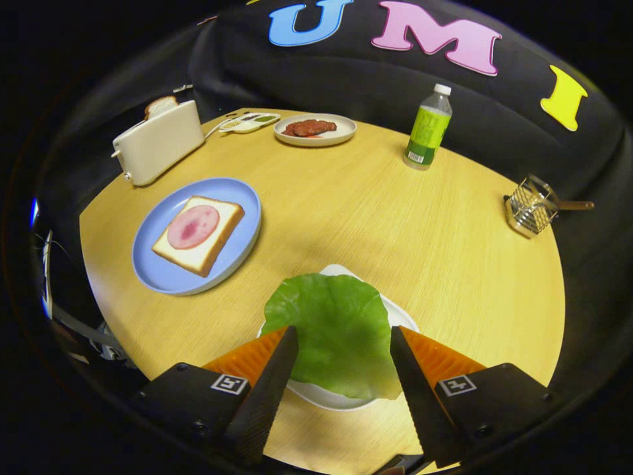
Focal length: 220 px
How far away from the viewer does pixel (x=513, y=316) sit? 175 millimeters
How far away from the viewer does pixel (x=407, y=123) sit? 525 millimeters
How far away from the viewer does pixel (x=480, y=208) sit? 316 millimeters
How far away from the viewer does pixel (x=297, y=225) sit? 305 millimeters
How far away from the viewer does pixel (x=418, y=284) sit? 232 millimeters
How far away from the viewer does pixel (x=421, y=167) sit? 386 millimeters
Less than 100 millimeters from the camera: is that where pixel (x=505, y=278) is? No
